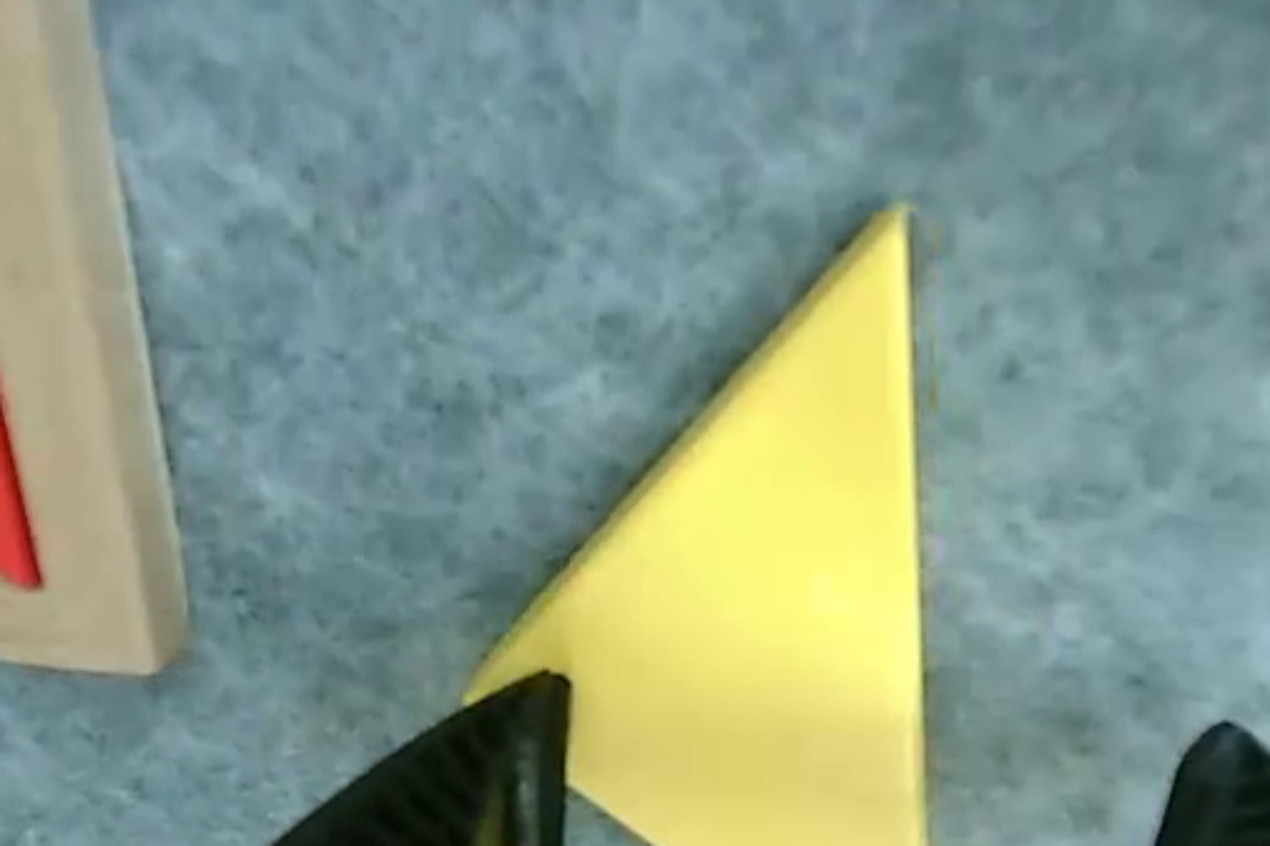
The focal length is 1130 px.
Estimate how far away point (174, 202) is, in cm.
10.2
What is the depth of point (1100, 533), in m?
0.11
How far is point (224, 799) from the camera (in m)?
0.14
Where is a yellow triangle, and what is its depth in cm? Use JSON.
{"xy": [736, 628], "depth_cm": 10.8}
